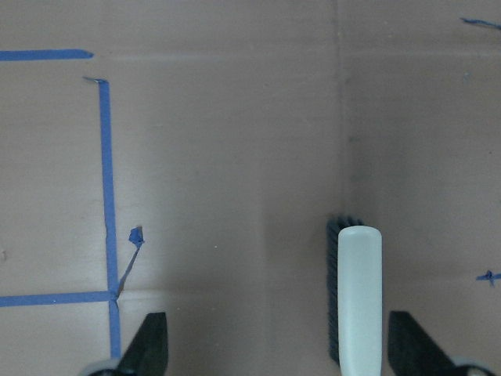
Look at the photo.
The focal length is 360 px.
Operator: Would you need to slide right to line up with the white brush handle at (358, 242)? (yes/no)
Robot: yes
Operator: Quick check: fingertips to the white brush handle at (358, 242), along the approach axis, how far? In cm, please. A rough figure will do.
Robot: 16 cm
